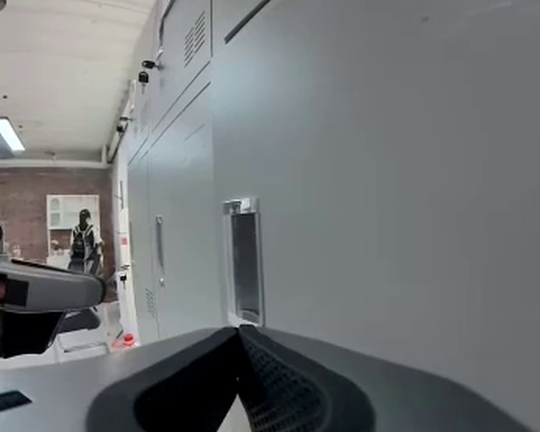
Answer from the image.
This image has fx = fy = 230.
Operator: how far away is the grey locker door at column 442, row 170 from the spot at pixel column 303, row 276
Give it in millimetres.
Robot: 105 mm.
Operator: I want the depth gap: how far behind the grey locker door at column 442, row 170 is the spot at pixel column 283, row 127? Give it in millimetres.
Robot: 71 mm.
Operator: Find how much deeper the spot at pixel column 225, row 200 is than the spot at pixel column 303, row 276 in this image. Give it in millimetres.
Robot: 67 mm.
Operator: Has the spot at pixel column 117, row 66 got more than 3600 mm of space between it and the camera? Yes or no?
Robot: No.
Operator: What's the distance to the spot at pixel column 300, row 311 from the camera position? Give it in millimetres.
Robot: 163 mm.
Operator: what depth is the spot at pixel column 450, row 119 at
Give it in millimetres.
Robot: 91 mm.
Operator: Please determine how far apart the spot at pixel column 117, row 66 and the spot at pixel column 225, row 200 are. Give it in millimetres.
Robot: 2771 mm.
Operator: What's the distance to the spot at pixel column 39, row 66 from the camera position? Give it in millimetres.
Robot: 1503 mm.
